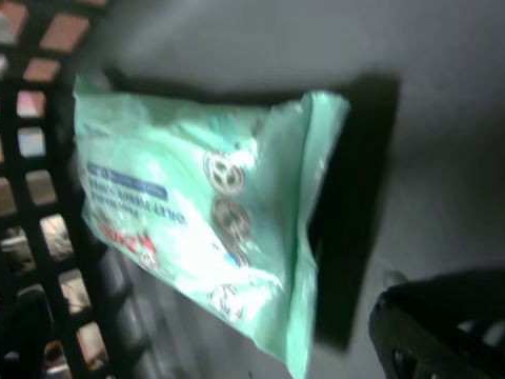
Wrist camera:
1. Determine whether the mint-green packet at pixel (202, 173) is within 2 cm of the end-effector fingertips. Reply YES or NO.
NO
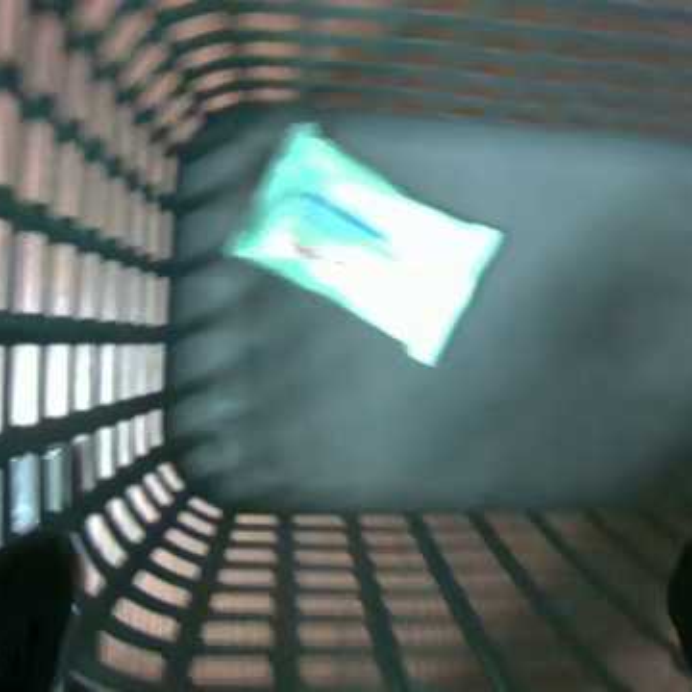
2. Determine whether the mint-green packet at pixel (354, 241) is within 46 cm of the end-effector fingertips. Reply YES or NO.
YES
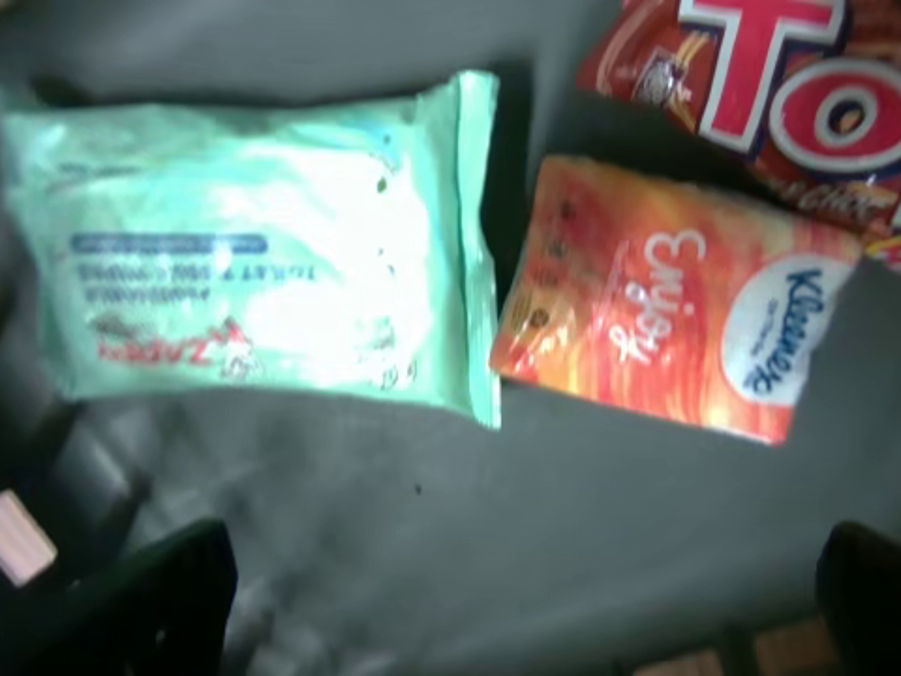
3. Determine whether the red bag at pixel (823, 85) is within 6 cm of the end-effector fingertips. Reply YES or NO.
NO
